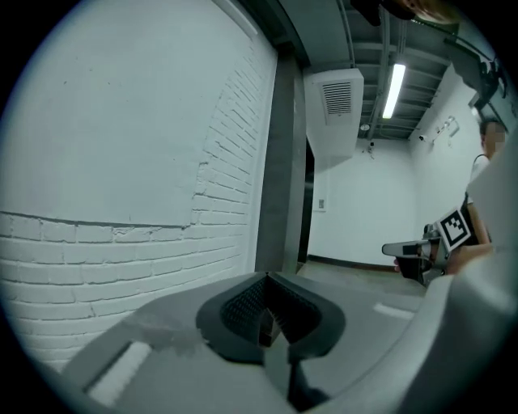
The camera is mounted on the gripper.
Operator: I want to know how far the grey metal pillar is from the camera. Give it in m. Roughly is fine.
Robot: 0.73m
